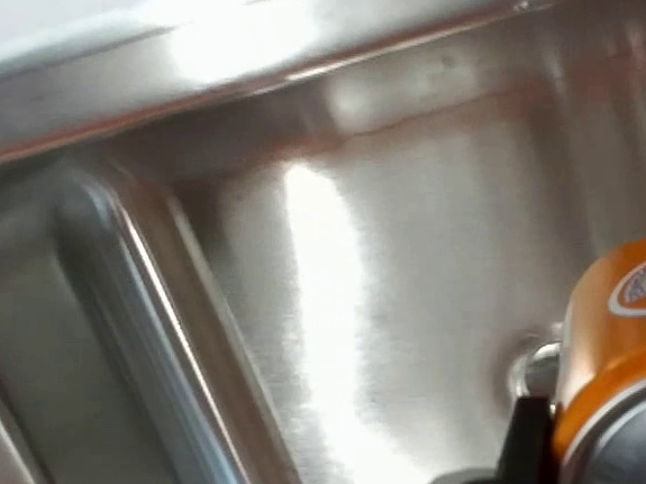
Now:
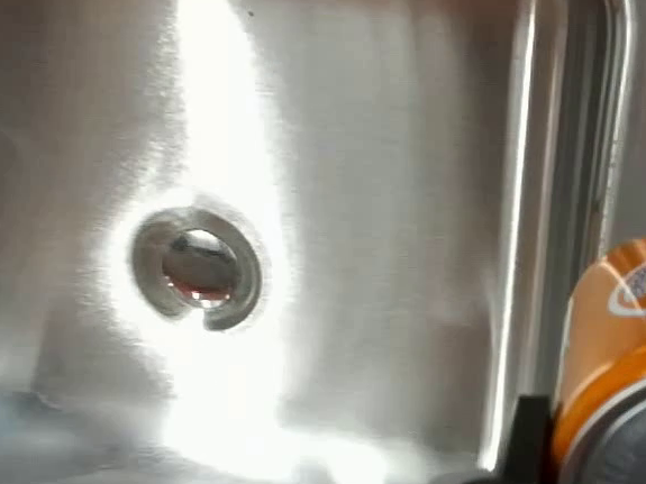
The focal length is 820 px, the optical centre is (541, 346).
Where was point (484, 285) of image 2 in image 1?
out of view
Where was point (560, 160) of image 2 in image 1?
out of view
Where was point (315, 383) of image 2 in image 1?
out of view
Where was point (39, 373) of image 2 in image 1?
out of view
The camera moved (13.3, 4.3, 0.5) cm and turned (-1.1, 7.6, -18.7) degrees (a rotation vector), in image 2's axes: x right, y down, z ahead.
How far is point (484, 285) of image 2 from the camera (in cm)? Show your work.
Same point in image 1: out of view, so can't triangulate
Estimated depth: about 40.5 cm
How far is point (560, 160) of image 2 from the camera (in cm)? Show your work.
Same point in image 1: out of view, so can't triangulate
Estimated depth: about 36.0 cm
